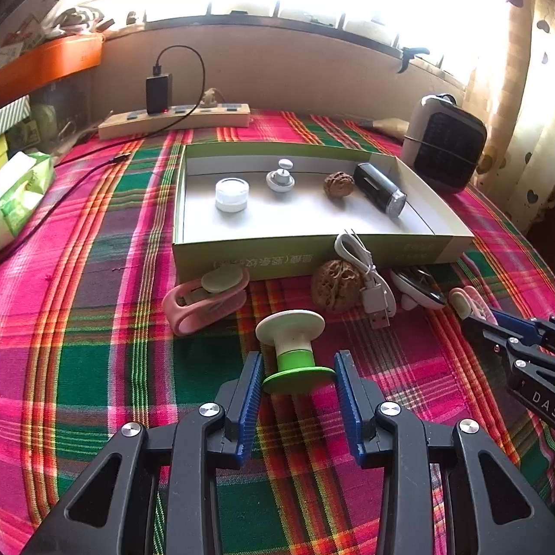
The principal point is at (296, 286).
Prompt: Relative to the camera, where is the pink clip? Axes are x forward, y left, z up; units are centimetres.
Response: [12.7, 4.7, -0.3]

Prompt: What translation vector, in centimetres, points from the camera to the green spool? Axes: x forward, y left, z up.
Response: [11.3, 0.1, -2.6]

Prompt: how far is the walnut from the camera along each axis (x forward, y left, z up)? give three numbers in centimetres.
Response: [14.0, -2.0, 0.2]

